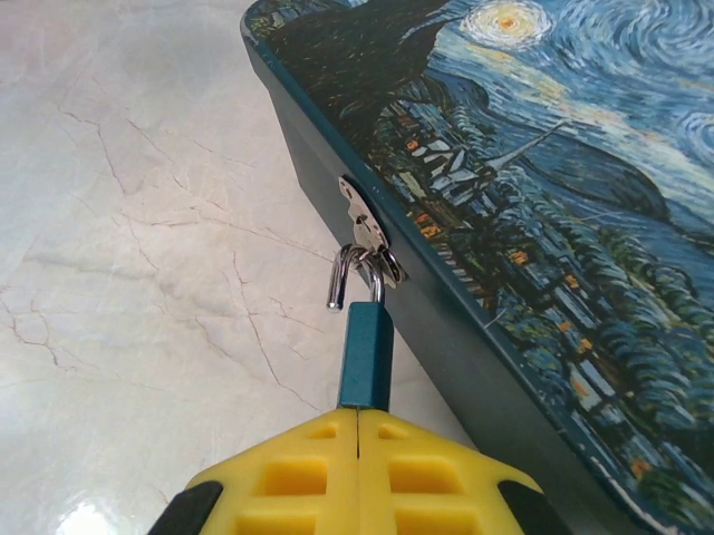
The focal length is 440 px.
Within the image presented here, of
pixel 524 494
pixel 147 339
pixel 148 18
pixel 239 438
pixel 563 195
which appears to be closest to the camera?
pixel 524 494

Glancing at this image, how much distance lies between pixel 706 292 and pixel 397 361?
0.306 ft

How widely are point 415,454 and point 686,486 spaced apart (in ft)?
0.12

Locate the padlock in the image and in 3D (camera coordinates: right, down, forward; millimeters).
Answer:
(365, 354), at (3, 19, 96)

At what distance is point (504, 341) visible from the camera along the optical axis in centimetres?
7.4

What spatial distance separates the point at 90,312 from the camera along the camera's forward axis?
175 millimetres

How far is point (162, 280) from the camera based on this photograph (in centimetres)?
17.9

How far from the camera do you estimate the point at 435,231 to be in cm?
8.7

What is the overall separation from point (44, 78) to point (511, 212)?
0.30 metres

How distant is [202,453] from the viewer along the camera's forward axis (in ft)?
0.47

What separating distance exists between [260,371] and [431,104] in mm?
104

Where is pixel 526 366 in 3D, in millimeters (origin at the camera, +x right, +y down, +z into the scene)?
(29, 16, 72)

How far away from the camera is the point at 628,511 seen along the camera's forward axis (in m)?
0.06

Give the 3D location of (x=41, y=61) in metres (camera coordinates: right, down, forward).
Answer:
(-0.197, -0.132, 0.276)

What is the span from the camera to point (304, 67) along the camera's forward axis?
120 mm

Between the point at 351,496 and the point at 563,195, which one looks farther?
the point at 563,195

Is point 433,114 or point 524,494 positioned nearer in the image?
point 524,494

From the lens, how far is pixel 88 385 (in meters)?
0.16
